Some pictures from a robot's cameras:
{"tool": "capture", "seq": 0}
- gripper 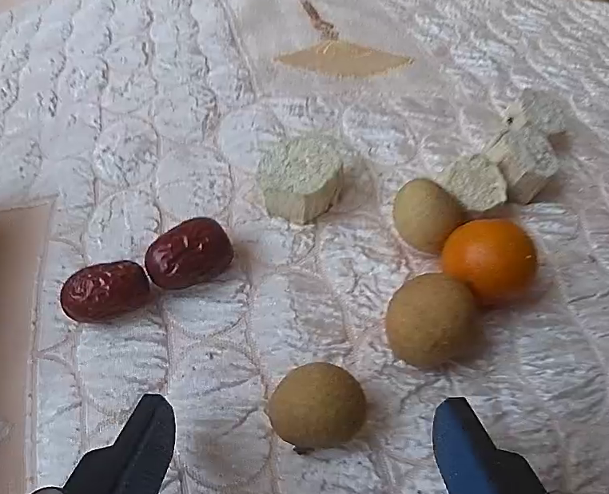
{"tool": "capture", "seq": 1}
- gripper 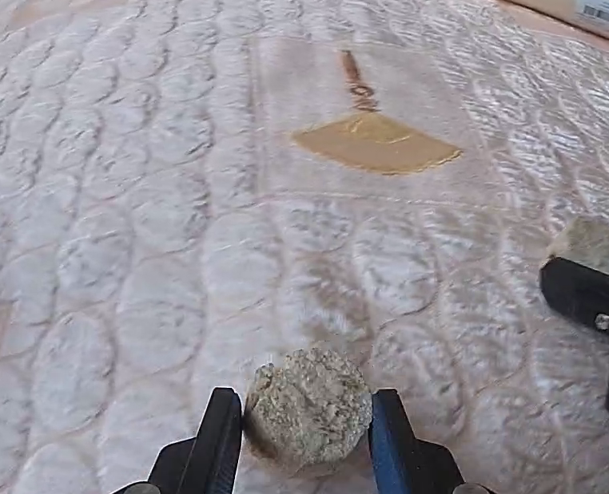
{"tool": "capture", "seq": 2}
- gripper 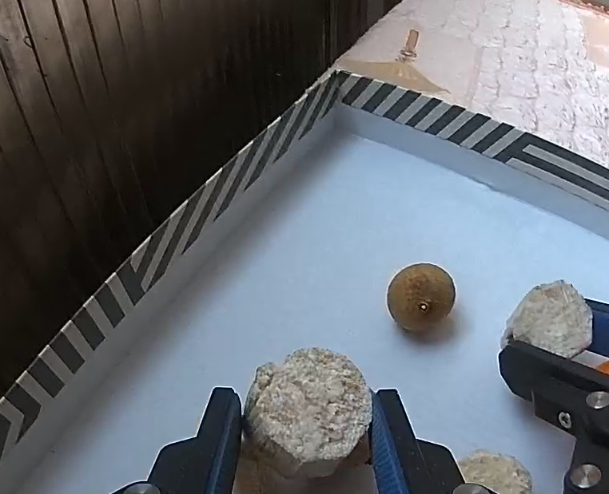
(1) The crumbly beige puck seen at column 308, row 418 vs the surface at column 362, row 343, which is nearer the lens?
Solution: The crumbly beige puck seen at column 308, row 418
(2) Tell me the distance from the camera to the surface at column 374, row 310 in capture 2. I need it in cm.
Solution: 18.3 centimetres
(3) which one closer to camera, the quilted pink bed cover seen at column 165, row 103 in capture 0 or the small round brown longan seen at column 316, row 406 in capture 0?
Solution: The small round brown longan
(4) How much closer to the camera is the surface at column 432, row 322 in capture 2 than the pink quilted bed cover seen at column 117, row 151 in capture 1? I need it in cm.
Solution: 4.0 centimetres
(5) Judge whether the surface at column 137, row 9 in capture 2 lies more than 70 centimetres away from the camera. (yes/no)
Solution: No
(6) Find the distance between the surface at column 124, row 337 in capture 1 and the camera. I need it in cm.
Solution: 15.1 centimetres
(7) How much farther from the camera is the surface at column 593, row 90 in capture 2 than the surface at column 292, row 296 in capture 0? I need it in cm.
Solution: 15.7 centimetres
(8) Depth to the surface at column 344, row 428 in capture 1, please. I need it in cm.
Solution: 11.2 centimetres
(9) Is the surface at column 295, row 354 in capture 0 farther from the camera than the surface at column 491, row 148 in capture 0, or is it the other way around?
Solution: The surface at column 491, row 148 in capture 0
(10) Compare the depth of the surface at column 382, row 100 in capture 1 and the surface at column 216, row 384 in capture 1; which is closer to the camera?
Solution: The surface at column 216, row 384 in capture 1
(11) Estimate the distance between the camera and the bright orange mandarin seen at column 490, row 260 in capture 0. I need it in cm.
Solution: 14.0 centimetres
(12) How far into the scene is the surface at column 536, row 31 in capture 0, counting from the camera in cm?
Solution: 30.7 centimetres
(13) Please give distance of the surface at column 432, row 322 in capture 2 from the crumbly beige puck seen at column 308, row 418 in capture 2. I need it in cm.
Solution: 7.2 centimetres
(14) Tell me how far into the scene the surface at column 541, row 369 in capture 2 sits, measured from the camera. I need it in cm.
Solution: 12.9 centimetres
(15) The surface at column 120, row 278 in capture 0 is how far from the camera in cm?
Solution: 14.3 centimetres
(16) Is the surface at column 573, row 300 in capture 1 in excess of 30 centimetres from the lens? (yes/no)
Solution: No
